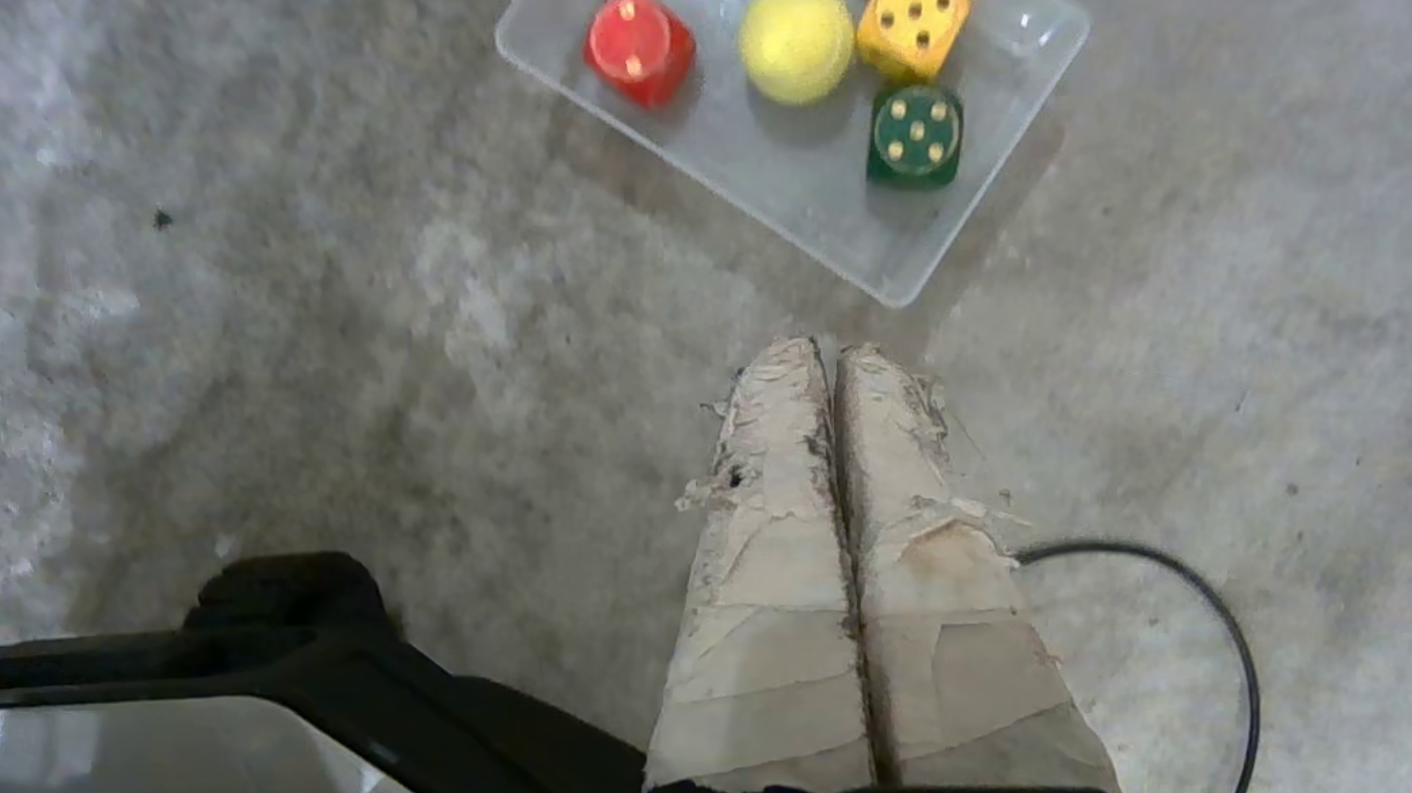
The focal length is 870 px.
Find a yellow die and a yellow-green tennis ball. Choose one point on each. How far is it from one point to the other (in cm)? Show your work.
Yellow die: pixel (915, 12), depth ~ 47.3 cm
Yellow-green tennis ball: pixel (795, 33), depth ~ 47.1 cm
Offset across the image ~ 6.7 cm
Depth offset = 47.3 - 47.1 = 0.2 cm
Straight-line distance = sqrt(offset across the image**2 + depth offset**2) = sqrt(6.7**2 + 0.2**2) = 6.7 cm
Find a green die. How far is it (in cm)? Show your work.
Position in the image: (915, 114)
Edge pixels: (910, 187), (922, 84)
Span in pixels = sqrt((922 - 910)**2 + (187 - 84)**2) = 104 px
Real span ~ 5.5 cm
Distance from the camera = focal length * real span / span in pixels = 870 * 5.5 / 104 = 46.0 cm
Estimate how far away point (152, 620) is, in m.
0.607
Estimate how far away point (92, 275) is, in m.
0.580
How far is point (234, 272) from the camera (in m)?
0.572
